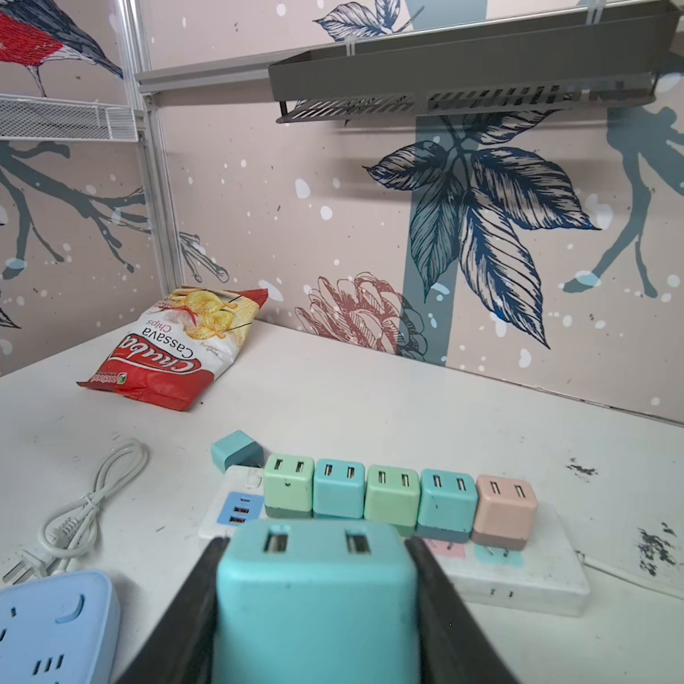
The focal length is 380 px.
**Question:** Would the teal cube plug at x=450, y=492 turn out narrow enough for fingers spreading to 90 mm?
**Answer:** yes

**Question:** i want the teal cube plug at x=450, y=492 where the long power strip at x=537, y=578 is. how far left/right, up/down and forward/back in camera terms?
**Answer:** 60 mm to the right; 55 mm down; 10 mm back

